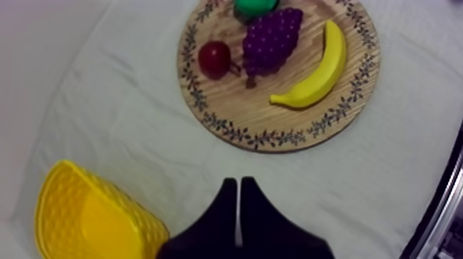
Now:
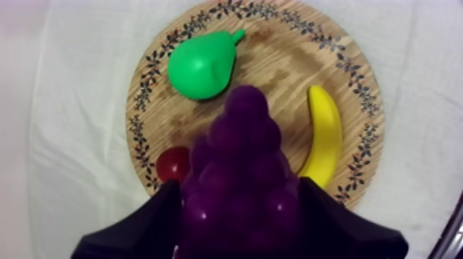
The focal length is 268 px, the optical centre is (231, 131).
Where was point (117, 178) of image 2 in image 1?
[156, 72]
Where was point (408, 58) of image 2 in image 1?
[400, 22]
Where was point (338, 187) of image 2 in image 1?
[341, 97]
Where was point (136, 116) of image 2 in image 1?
[194, 24]
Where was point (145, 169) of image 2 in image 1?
[185, 63]
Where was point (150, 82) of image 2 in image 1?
[213, 5]
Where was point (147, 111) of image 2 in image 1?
[204, 23]
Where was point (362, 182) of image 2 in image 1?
[361, 97]
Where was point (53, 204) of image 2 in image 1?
[80, 98]
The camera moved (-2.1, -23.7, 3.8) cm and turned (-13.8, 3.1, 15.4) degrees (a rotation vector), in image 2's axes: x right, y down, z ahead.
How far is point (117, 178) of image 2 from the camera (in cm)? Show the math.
In image 1: (156, 72)
Lens distortion: too large to triangulate
Estimated depth ≈ 37.6 cm
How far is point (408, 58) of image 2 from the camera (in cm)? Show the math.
In image 1: (400, 22)
Lens distortion: too large to triangulate
Estimated depth ≈ 26.4 cm
